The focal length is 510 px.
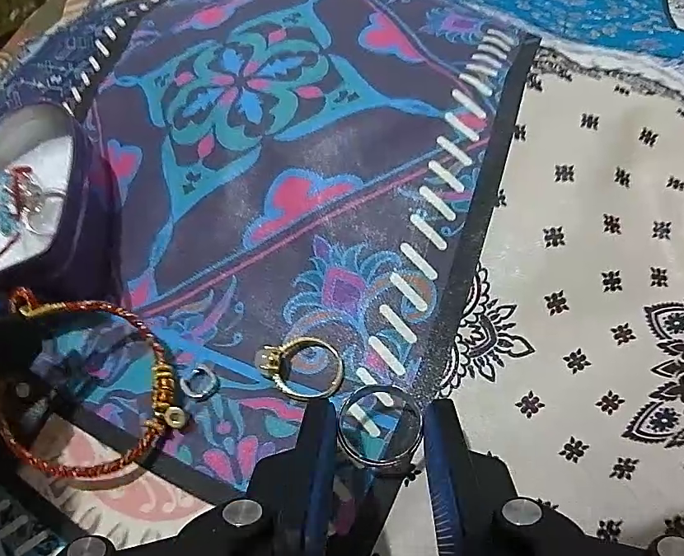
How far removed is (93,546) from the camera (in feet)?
0.221

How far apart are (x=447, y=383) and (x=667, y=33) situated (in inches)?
14.66

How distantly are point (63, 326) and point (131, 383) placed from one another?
41mm

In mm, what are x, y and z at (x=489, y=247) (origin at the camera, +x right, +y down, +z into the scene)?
(45, -10, 152)

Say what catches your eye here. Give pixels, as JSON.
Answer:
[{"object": "silver ring", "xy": [379, 421]}, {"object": "gold ring", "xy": [310, 367]}]

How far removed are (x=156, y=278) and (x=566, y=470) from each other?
145 mm

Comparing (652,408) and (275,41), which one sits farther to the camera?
(275,41)

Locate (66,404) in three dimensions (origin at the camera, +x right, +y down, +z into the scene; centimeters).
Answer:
(-9.4, 4.2, 15.2)

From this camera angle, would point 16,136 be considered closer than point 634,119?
No

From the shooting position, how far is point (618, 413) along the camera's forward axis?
0.381 feet

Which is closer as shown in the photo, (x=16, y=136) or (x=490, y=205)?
(x=490, y=205)

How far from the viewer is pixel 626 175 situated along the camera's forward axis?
0.150 metres

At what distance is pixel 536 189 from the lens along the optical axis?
0.502 feet

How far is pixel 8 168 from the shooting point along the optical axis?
18.8cm

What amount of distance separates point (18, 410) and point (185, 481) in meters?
0.074

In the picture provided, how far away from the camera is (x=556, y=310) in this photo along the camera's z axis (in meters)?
0.141

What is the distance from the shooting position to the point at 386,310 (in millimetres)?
153

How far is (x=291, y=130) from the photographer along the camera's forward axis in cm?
17.8
